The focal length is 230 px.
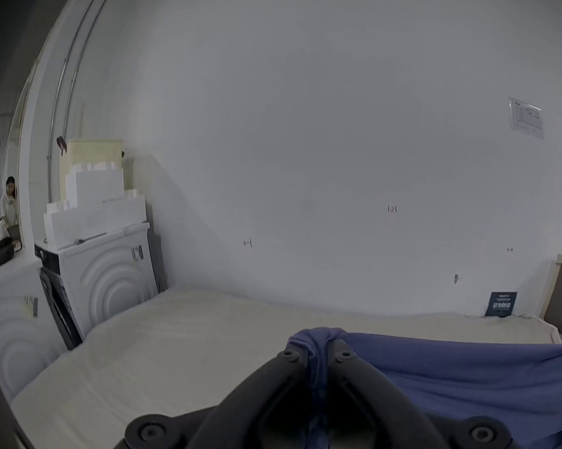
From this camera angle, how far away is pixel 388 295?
2.938ft

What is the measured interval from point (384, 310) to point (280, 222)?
62.4 centimetres

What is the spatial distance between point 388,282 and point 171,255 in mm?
1201

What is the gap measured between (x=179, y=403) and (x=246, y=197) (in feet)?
2.798

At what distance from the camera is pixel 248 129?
3.262 ft

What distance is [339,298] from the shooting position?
97.4cm

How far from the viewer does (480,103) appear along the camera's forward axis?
620mm

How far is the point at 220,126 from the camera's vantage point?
1.042 meters

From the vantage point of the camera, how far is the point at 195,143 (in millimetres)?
1107

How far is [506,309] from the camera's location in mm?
682

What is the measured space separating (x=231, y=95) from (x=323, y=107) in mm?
457

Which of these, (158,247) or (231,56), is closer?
(231,56)

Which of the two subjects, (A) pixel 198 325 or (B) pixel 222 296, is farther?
(B) pixel 222 296

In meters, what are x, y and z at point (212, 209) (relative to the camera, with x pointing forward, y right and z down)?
(1.132, -0.348, -0.077)

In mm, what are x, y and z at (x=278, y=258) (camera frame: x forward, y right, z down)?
(1048, -14, 156)

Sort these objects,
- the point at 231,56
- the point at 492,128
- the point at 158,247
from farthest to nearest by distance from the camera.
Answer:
the point at 158,247 > the point at 231,56 > the point at 492,128

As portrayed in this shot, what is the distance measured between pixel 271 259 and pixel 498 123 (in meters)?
1.216

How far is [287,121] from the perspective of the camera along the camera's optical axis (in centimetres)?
92.8

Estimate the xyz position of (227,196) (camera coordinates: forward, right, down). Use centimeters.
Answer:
(108.7, -25.9, -13.6)

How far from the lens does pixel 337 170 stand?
0.893 m

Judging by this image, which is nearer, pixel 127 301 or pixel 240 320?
pixel 240 320

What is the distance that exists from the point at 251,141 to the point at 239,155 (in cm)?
8.7

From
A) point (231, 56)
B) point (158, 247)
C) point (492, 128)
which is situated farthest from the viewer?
point (158, 247)
